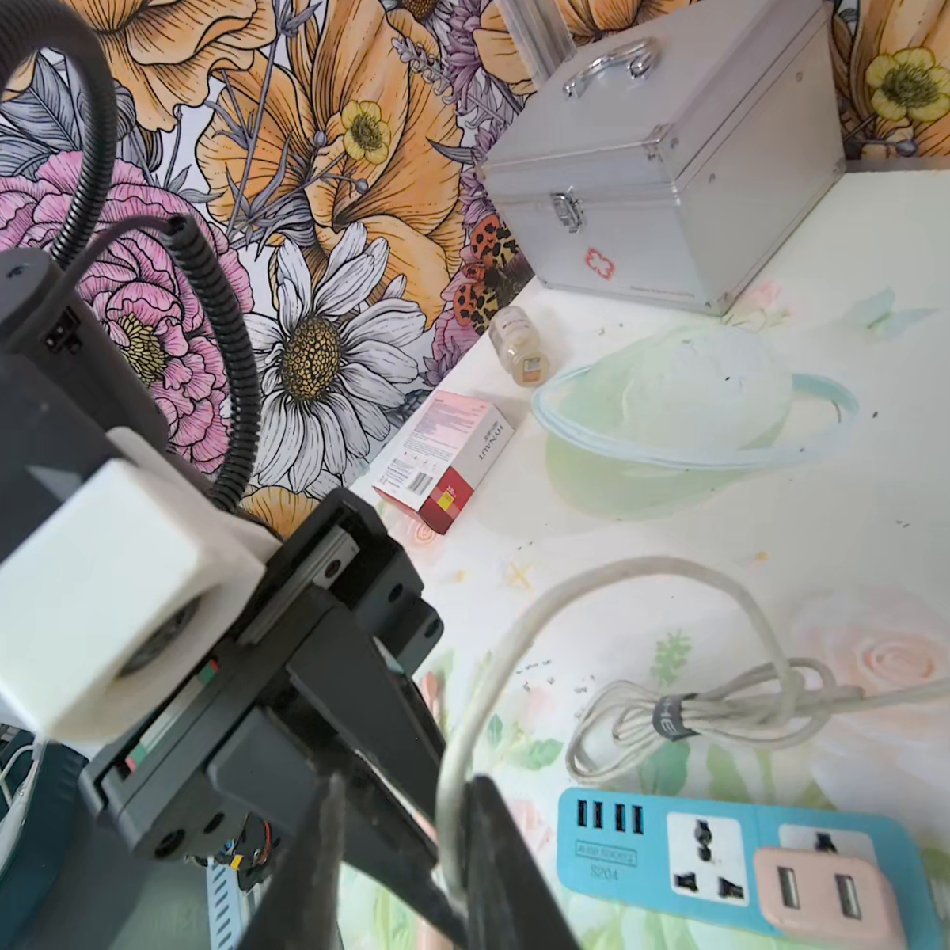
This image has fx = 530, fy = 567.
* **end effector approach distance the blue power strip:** 11.2 centimeters
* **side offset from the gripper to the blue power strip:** right 13.1 centimeters
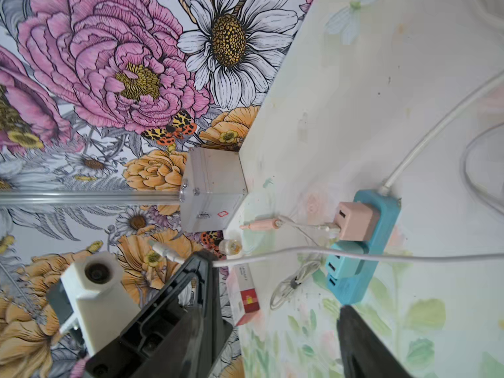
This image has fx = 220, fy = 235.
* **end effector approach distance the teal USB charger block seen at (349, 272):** 15.0 centimeters
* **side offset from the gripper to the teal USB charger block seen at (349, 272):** right 10.1 centimeters
